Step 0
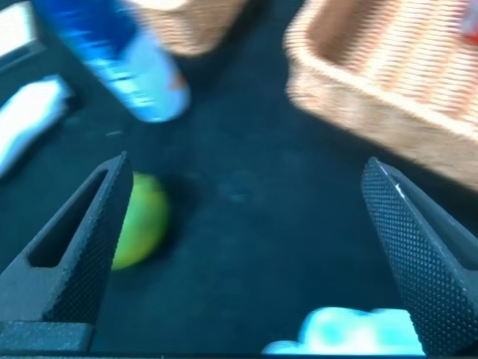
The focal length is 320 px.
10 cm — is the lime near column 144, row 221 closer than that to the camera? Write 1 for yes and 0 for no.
0
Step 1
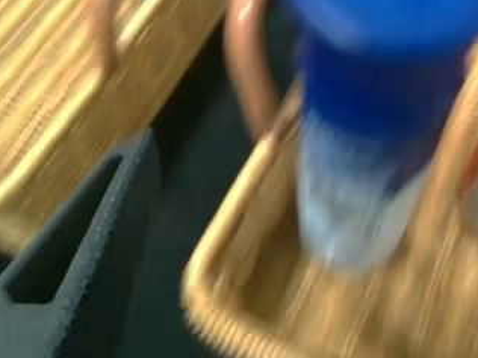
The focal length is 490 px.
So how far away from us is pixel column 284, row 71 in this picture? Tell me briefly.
Close to 32 cm.
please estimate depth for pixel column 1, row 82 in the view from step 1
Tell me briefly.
Roughly 34 cm.
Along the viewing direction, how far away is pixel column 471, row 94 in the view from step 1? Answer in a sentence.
It's roughly 29 cm from the lens.
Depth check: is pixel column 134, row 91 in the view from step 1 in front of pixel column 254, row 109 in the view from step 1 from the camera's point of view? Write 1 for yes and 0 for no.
0
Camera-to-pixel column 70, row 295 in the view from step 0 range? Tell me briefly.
Depth: 8 cm.
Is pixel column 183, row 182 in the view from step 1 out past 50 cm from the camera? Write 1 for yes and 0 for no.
0
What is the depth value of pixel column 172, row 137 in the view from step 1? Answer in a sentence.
It's roughly 31 cm from the lens.
